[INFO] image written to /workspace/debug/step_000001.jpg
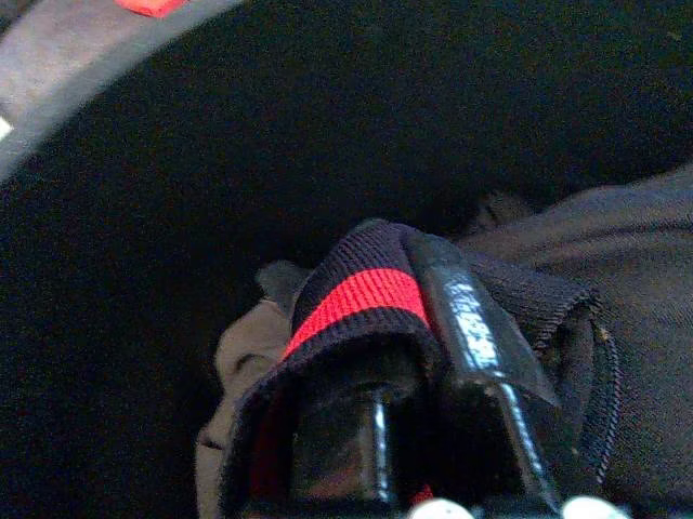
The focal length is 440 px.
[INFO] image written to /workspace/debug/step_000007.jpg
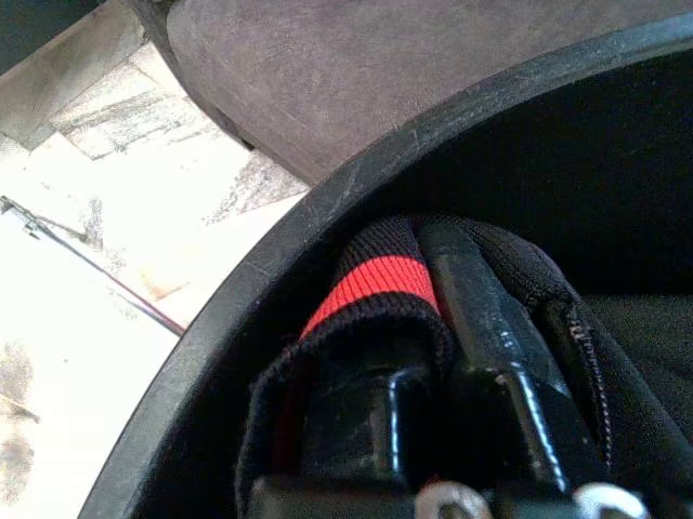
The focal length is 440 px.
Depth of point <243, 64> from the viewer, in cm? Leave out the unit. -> 60.5
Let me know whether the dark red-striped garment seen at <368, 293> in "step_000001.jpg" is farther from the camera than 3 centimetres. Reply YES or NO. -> YES
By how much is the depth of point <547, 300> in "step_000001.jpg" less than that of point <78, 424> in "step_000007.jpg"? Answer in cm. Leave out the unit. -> 76.7
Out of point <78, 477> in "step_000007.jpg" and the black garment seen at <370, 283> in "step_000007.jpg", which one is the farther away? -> point <78, 477> in "step_000007.jpg"
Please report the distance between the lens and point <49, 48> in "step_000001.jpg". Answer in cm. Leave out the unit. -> 62.3
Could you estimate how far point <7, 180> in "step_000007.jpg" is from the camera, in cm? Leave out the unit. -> 115.1
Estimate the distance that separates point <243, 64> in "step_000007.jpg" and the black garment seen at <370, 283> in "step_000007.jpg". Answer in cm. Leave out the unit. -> 62.0
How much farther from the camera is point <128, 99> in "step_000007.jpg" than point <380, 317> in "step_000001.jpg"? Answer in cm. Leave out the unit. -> 113.9
